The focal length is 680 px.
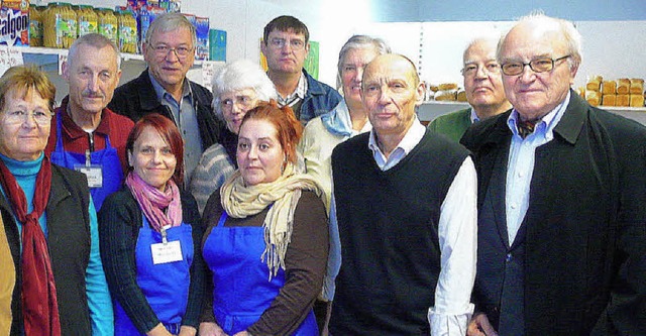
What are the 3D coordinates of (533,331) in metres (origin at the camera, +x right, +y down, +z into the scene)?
(0.60, 0.46, 1.92)

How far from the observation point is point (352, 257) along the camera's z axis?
2.09 metres

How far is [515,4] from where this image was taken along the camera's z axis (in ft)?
27.7

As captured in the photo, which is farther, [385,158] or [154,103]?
[154,103]

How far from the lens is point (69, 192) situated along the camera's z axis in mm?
2121

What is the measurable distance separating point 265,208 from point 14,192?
0.77 meters

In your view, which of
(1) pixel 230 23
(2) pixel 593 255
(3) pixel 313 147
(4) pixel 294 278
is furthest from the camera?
(1) pixel 230 23

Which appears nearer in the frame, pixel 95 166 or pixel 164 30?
pixel 95 166

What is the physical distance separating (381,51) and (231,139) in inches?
27.0

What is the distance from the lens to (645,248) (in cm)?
179

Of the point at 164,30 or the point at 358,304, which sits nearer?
the point at 358,304

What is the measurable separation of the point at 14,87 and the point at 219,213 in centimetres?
76

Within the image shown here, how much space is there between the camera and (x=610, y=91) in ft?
18.7

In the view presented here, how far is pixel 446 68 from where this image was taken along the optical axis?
21.5ft

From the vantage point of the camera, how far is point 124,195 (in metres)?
2.33

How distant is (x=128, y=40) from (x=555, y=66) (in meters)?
2.25

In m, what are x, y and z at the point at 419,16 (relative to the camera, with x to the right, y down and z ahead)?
(1.28, -2.01, 8.99)

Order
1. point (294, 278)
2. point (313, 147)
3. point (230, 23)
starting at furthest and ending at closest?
point (230, 23) > point (313, 147) > point (294, 278)

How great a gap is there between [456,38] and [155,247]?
15.8ft

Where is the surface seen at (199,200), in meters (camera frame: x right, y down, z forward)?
(-0.48, 0.12, 2.61)

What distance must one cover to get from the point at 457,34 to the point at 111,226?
4.89 m

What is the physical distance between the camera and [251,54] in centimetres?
526

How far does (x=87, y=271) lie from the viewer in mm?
2221
